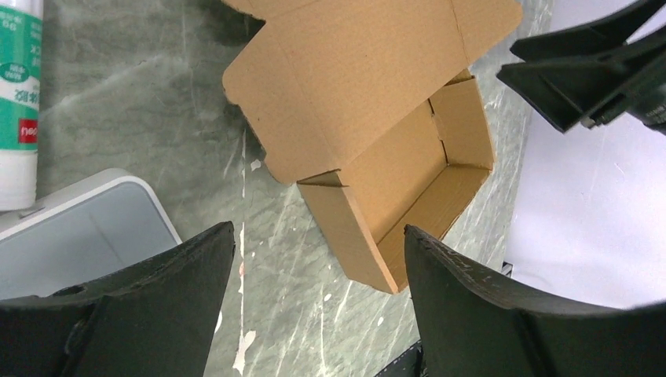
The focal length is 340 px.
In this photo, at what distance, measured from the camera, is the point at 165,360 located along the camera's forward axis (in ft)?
0.29

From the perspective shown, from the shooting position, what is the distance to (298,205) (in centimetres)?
24.8

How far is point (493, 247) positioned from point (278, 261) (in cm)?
49.7

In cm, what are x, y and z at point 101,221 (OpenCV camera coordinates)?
(-9.6, 1.3, 14.0)

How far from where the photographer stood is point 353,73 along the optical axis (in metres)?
0.19

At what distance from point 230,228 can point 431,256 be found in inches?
3.34

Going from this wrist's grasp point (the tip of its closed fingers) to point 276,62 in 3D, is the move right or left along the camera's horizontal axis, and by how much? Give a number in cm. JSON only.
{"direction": "left", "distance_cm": 1.9}

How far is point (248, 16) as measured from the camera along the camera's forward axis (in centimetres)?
18.9

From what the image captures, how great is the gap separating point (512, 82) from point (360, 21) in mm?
200

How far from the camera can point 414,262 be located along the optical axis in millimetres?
129

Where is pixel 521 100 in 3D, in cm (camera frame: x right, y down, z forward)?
(31.4, -15.0, 55.6)

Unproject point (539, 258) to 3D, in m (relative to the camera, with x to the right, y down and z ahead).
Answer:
(0.425, 0.140, 0.690)

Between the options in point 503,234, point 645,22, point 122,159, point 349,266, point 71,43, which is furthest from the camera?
point 503,234

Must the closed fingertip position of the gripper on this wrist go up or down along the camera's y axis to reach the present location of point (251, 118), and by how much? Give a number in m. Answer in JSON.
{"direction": "up", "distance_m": 0.049}

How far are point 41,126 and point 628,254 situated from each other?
79.2 cm

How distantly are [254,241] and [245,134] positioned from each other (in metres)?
0.07

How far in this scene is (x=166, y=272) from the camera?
0.296 ft

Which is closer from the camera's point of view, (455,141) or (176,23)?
(176,23)

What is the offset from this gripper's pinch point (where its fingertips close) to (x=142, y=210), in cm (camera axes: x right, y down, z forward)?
(-7.9, -0.9, 0.2)

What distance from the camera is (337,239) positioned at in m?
0.25

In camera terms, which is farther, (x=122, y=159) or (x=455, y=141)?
(x=455, y=141)

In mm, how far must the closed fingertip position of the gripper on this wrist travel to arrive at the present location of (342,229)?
87

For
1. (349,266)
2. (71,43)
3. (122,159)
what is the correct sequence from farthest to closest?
(349,266) → (122,159) → (71,43)

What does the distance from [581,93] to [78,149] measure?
356mm

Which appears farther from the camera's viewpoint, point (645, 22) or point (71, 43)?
point (645, 22)

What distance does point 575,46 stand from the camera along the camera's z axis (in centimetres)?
31.9

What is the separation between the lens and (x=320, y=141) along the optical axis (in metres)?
0.18
